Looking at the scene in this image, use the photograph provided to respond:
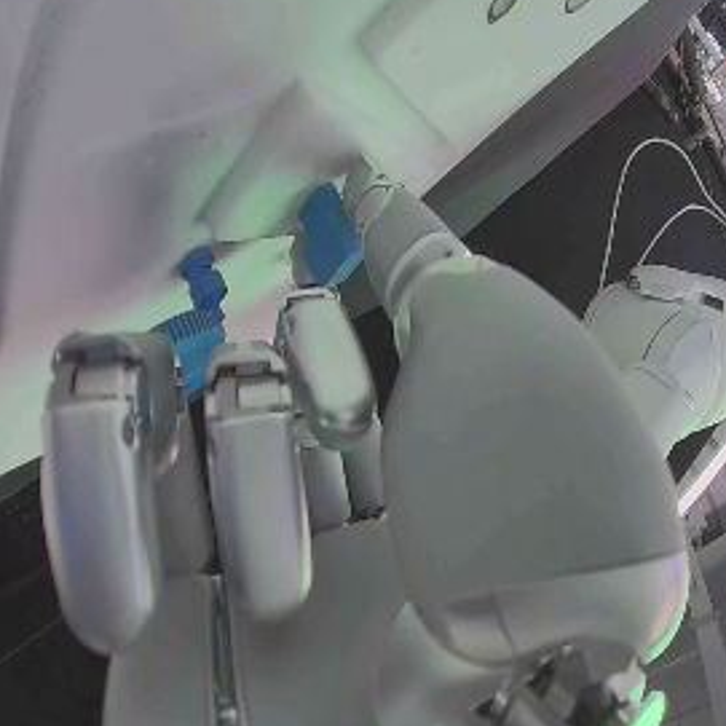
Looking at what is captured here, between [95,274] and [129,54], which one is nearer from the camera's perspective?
[129,54]

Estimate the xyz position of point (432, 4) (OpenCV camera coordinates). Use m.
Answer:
(0.016, -0.074, 0.072)

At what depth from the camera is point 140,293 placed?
12.0 cm

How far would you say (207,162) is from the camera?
0.088 meters

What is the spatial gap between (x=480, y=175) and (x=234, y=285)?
0.758 ft

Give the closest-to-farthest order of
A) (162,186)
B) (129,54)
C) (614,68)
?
(129,54) → (162,186) → (614,68)

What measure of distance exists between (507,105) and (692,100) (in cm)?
58.0

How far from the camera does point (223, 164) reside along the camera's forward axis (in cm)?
9.4

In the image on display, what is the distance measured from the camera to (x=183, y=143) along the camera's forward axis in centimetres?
7.7

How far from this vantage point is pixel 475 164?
0.251 m

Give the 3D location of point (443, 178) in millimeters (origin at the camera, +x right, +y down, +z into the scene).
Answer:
(56, -105, 235)

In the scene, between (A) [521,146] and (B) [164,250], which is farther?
(A) [521,146]

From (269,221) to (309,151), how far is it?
0.029 meters

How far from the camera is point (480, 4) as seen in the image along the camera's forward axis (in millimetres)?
78

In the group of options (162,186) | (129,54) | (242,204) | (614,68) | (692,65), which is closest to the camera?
(129,54)

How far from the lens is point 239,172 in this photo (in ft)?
0.322

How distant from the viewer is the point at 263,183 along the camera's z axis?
0.104 m

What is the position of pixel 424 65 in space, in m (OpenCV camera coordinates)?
(0.018, -0.073, 0.094)

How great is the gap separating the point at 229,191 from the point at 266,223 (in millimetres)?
24

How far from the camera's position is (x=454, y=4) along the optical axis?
7.5cm

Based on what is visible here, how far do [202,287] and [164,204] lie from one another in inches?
1.46

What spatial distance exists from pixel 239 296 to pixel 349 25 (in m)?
0.137

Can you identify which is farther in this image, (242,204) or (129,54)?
(242,204)
